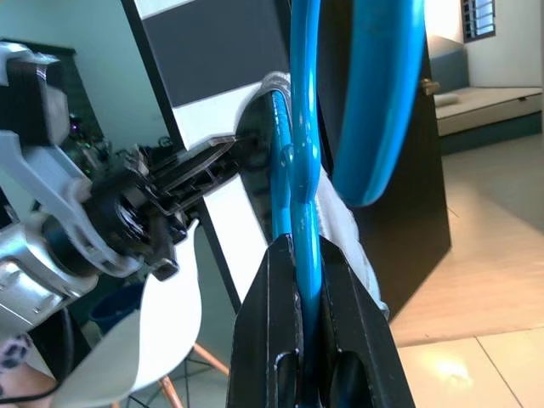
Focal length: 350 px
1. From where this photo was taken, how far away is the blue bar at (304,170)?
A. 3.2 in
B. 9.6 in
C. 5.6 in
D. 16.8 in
A
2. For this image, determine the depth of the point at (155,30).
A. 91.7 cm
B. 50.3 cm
A
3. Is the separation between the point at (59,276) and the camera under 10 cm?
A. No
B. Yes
A
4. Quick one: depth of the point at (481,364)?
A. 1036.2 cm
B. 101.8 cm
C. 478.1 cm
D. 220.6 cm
B
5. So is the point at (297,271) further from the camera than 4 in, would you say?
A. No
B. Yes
A
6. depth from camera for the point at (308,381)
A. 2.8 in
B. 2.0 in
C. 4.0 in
A
